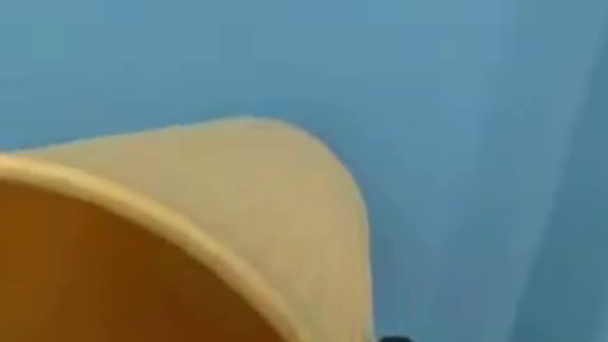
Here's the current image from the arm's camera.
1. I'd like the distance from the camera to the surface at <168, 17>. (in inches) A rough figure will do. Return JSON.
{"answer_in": 8}
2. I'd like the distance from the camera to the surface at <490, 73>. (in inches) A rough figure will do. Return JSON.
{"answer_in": 8}
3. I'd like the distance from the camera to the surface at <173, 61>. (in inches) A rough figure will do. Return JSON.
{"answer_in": 8}
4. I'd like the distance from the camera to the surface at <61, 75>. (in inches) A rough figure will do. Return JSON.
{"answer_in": 8}
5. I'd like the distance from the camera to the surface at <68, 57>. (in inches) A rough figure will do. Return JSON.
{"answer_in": 8}
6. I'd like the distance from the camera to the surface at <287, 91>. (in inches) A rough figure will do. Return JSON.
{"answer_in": 8}
